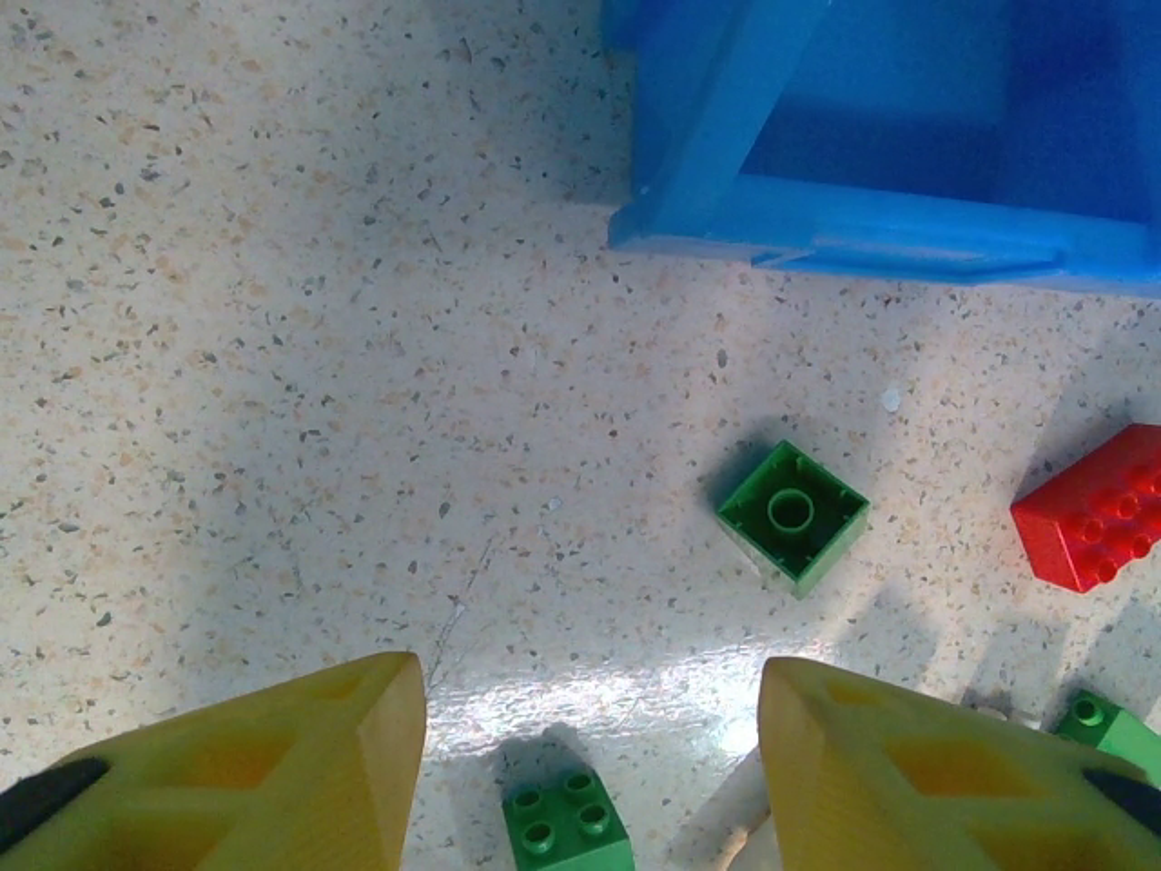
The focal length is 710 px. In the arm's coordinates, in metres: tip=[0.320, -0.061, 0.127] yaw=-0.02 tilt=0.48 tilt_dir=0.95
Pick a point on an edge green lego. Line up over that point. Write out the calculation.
Edge green lego: at (1111, 726)
Spot straight below the gripper: (479, 520)
Gap right in the image ≈ 0.228 m
Gap up in the image ≈ -0.086 m
Image right, in the arm's axes = (cos(yaw), sin(yaw)) = (cos(-0.02), sin(-0.02)) = (1.000, -0.020)
Image up, in the arm's axes = (-sin(yaw), cos(yaw)) = (0.020, 1.000)
Move = gap right × image right + gap up × image up = 0.228 × (1.000, -0.020) + (-0.086) × (0.020, 1.000) = (0.226, -0.091) m
New position = tip + move = (0.320, -0.061) + (0.226, -0.091) = (0.546, -0.152) m
Distance to move = √(0.226² + (-0.091)²) = 0.244 m
Lined up to begin with (within 0.02 m)? 0.244 ≥ 0.02, so no
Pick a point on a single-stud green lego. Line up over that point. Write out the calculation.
Single-stud green lego: at (791, 516)
Spot straight below the gripper: (479, 520)
Gap right in the image ≈ 0.090 m
Gap up in the image ≈ 0.001 m
Image right, in the arm's axes = (cos(yaw), sin(yaw)) = (cos(-0.02), sin(-0.02)) = (1.000, -0.020)
Image up, in the arm's axes = (-sin(yaw), cos(yaw)) = (0.020, 1.000)
Move = gap right × image right + gap up × image up = 0.090 × (1.000, -0.020) + 0.001 × (0.020, 1.000) = (0.090, -0.001) m
New position = tip + move = (0.320, -0.061) + (0.090, -0.001) = (0.410, -0.062) m
Distance to move = √(0.090² + (-0.001)²) = 0.090 m
Lined up to begin with (within 0.02 m)? 0.090 ≥ 0.02, so no
